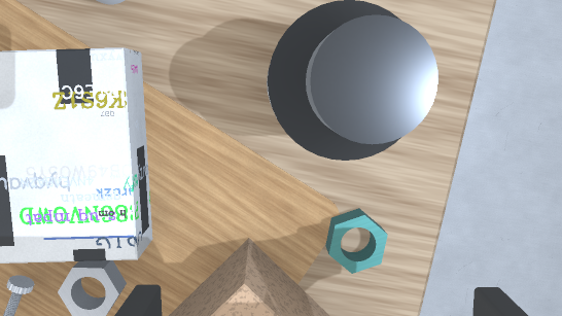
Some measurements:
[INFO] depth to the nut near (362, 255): 0.24 meters
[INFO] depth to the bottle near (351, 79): 0.12 meters
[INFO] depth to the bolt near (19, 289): 0.24 meters
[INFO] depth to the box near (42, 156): 0.21 meters
